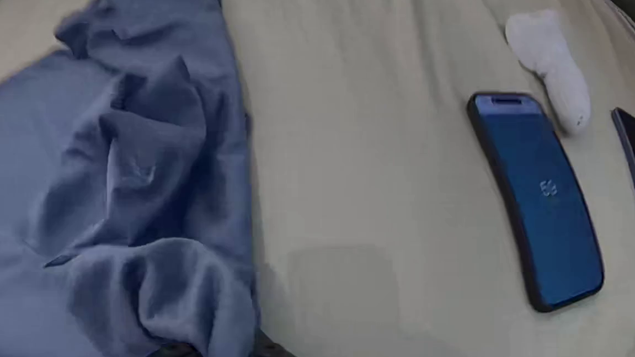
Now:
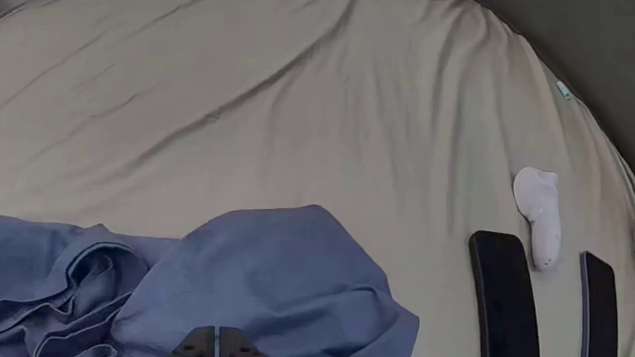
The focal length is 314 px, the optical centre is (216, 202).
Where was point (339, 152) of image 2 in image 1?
[266, 43]
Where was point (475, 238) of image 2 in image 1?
[475, 102]
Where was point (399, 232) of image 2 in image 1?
[362, 116]
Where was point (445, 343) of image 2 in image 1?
[465, 260]
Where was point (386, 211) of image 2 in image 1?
[339, 93]
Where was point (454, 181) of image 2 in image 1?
[428, 43]
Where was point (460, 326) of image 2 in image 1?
[482, 230]
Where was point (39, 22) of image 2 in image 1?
out of view
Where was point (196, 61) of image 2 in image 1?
hidden
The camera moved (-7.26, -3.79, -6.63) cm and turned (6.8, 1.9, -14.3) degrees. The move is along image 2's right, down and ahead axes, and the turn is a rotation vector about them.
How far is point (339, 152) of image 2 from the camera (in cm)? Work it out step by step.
Match in image 1: (266, 43)
Lens distortion: too large to triangulate
Estimated depth ≈ 32.7 cm
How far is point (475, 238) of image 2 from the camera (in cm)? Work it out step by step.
Match in image 1: (475, 102)
Lens distortion: too large to triangulate
Estimated depth ≈ 23.9 cm
